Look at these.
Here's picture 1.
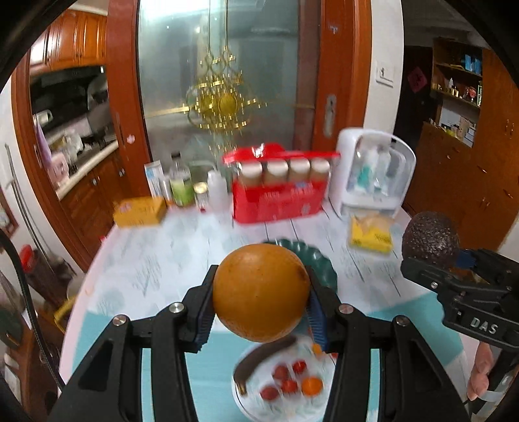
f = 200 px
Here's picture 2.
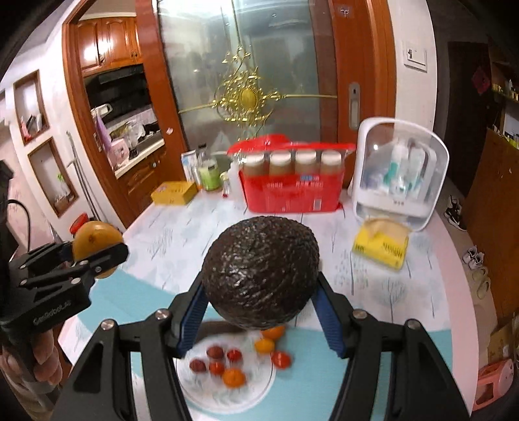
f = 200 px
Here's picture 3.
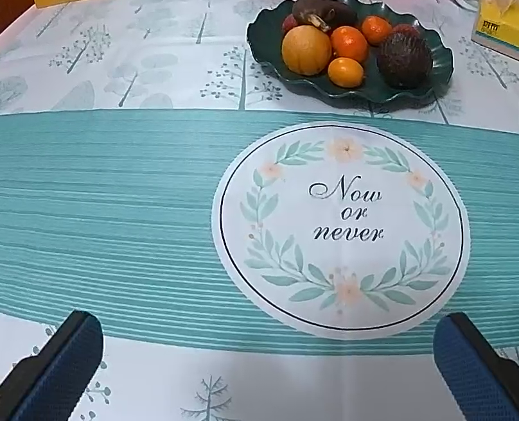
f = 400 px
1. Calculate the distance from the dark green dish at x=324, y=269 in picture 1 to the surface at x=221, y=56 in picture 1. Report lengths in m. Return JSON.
{"result_m": 0.689}
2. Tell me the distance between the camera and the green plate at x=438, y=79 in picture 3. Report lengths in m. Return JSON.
{"result_m": 0.379}
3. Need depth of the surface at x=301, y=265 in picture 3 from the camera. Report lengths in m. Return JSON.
{"result_m": 0.271}
